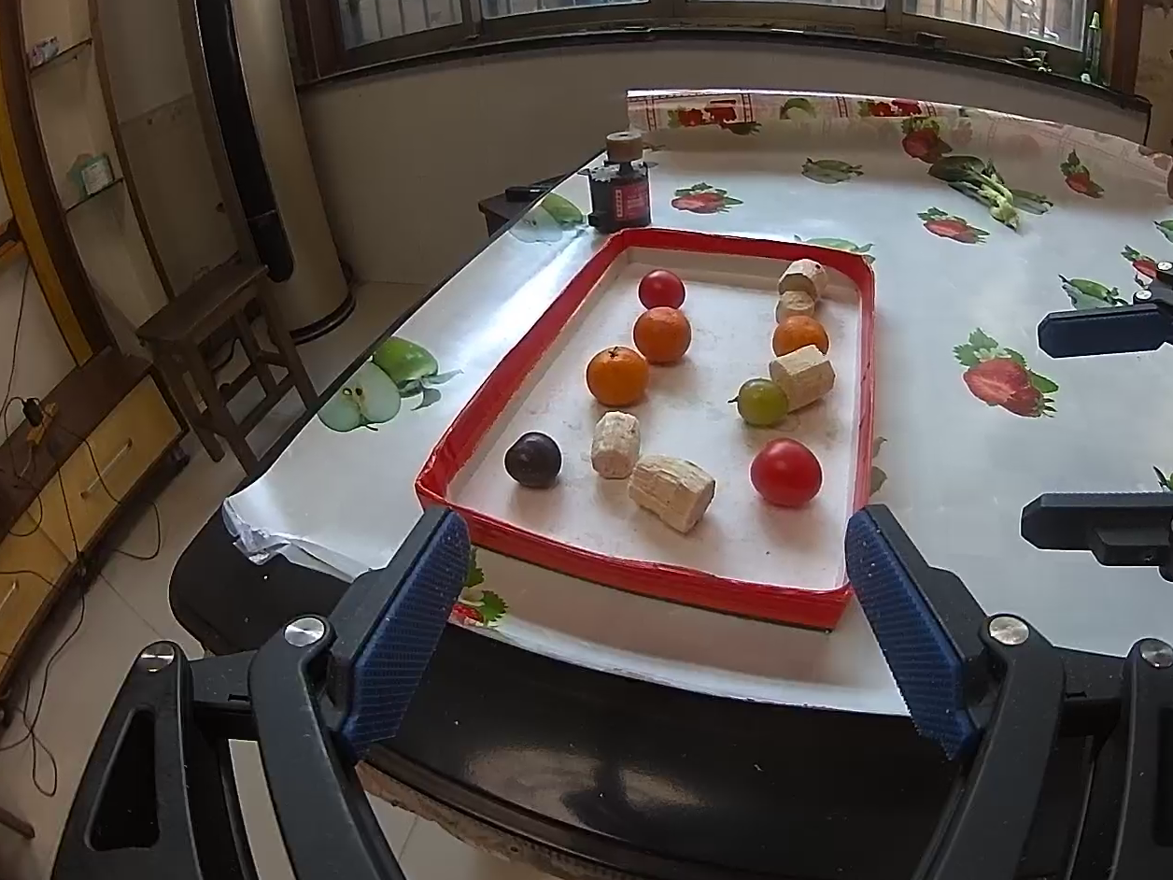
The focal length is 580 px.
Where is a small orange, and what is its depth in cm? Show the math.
Pixel: (614, 375)
Opposite edges: (586, 376), (647, 376)
Apparent span = 647 - 586 = 61 px
Real span: about 3.5 cm
Depth = focal length * real span / apparent span = 580 * 3.5 / 61 = 33.3 cm
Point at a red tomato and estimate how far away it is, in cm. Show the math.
Pixel: (785, 472)
Opposite edges: (766, 499), (807, 448)
Apparent span = sqrt((807 - 766)^2 + (499 - 448)^2) = 65 px
Real span: about 3.0 cm
Depth = focal length * real span / apparent span = 580 * 3.0 / 65 = 26.8 cm
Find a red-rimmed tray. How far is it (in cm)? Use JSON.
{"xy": [759, 560], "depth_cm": 24.4}
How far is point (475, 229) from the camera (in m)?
1.87
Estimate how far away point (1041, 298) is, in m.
0.42
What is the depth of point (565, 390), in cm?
34.8
